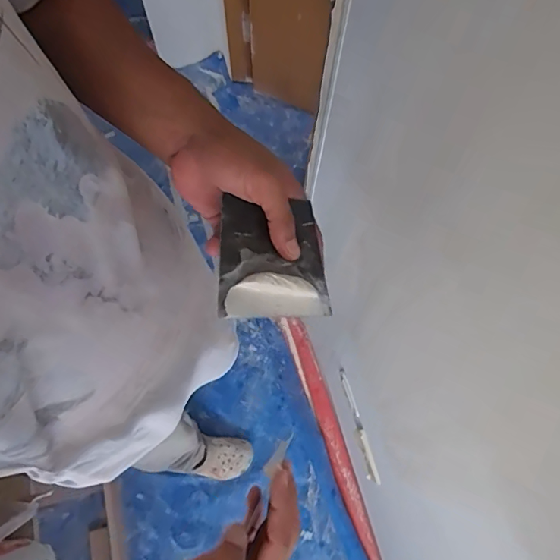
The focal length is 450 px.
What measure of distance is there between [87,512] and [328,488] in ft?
2.35

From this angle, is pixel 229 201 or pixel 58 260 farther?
pixel 229 201

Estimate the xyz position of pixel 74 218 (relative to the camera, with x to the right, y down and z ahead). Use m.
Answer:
(-0.137, -0.041, 0.298)

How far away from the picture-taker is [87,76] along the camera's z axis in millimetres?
356

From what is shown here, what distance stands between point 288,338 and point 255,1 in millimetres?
1141

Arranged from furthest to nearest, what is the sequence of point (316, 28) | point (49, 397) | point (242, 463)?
point (316, 28) > point (242, 463) > point (49, 397)

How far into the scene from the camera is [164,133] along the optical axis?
355mm

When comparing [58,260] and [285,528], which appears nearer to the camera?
[58,260]

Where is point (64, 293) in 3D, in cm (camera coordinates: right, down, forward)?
(-14.7, 0.9, 30.4)

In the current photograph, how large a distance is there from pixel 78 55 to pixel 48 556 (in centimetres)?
85.0

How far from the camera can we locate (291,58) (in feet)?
5.17

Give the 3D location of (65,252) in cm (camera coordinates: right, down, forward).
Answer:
(-14.4, -1.9, 29.9)

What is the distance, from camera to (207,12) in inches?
59.38

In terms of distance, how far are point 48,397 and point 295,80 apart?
61.68 inches

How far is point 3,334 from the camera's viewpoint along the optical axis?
26.3 centimetres

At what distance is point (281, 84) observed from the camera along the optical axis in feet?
5.52

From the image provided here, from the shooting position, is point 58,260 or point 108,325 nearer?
point 58,260

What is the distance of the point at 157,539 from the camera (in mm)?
1282

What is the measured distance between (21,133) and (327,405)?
125.4 centimetres

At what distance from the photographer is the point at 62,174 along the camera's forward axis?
28.1 centimetres

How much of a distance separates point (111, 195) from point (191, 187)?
0.209 feet

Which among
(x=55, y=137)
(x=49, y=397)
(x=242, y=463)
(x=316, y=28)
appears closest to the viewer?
(x=55, y=137)

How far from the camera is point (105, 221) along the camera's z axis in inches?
12.58
